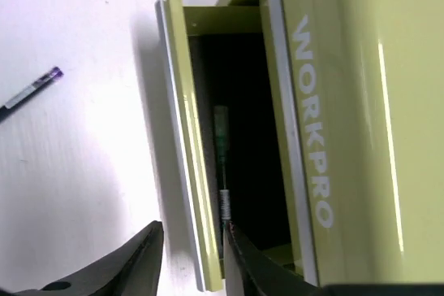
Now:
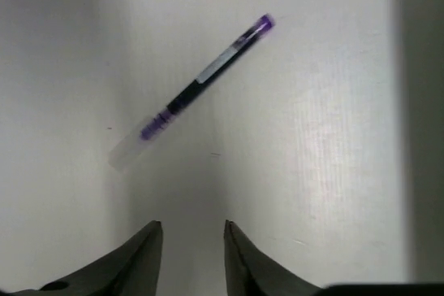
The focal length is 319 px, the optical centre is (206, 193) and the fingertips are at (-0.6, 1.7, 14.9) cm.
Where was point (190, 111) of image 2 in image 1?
[0, 129]
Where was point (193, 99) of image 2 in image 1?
[3, 120]
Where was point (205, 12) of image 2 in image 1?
[10, 58]
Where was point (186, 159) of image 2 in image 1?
out of view
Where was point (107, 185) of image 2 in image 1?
out of view
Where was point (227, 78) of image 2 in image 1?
[30, 107]
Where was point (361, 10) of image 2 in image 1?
[121, 70]
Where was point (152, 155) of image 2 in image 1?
out of view
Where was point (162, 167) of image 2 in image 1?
out of view
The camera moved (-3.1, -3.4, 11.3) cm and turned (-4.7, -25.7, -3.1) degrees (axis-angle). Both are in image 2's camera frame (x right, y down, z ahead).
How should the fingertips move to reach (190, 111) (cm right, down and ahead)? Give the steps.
Same point in image 1: (0, 129)
Lens distortion: small, but there's too little parallax to triangulate reliably
Depth ≈ 21.7 cm
Right of the camera = (x − centre x) × depth / focal length = (190 − 206) × 21.7 / 319 = -1.1 cm
Down from the camera = (y − centre y) × depth / focal length = (111 − 193) × 21.7 / 319 = -5.6 cm
Offset = (right, down, depth) − fingertips = (-1.1, -5.6, 21.7) − (-0.6, 1.7, 14.9) = (-0.5, -7.3, 6.8) cm
Between the fingers? no
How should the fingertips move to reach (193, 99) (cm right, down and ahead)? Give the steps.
Same point in image 1: (3, 120)
Lens distortion: too large to triangulate
Depth ≈ 21.2 cm
Right of the camera = (x − centre x) × depth / focal length = (193 − 206) × 21.2 / 319 = -0.9 cm
Down from the camera = (y − centre y) × depth / focal length = (99 − 193) × 21.2 / 319 = -6.2 cm
Offset = (right, down, depth) − fingertips = (-0.9, -6.2, 21.2) − (-0.6, 1.7, 14.9) = (-0.3, -7.9, 6.3) cm
Between the fingers? no
